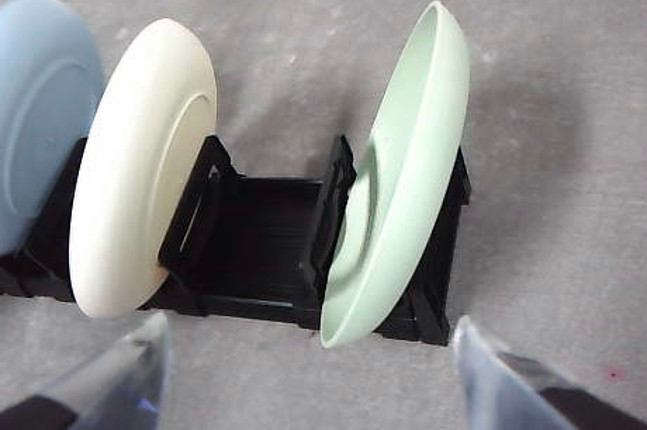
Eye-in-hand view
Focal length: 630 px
Gripper needs to face the blue plate at pixel (27, 68). What's the shift across and up/down (centimetres)? Positive means right and up.
Answer:
-19.1, 1.0
How far away is the white plate at pixel (155, 118) from the hand's fingertips (centimetres)?
Answer:
24.1
Along the approach direction, how far must the gripper still advance to reach the blue plate at pixel (27, 68) (centimetres)?
Answer:
31.7
